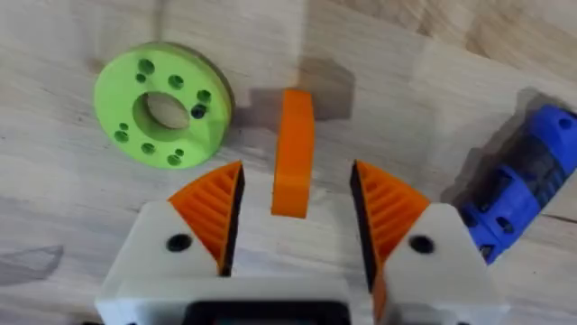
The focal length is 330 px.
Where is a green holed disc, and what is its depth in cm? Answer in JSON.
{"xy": [157, 69], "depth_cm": 20.4}
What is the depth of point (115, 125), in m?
0.23
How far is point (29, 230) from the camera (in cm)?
30.8
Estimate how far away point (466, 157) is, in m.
0.26
